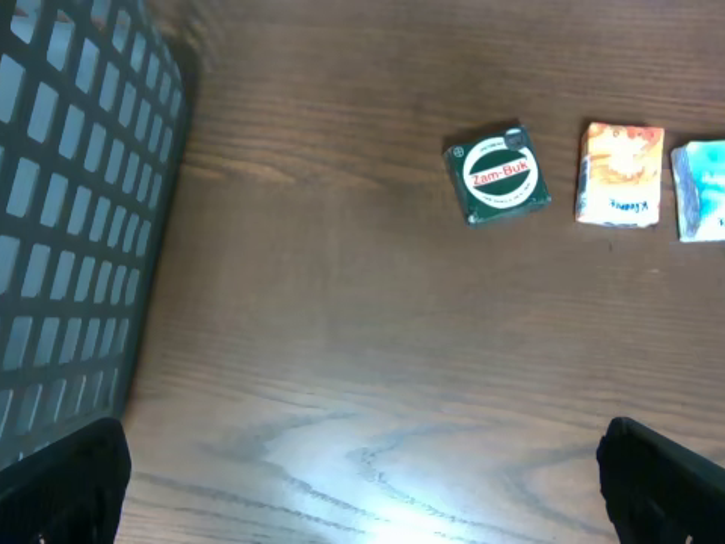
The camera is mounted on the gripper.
Q: How far away along the pointing direction is the packet at [618, 191] from the gripper fingertips? (Unit: mm)
A: 282 millimetres
Q: Is the packet at [618, 191] left or right of the gripper, and by how much? (Unit: mm)
A: 193 millimetres right
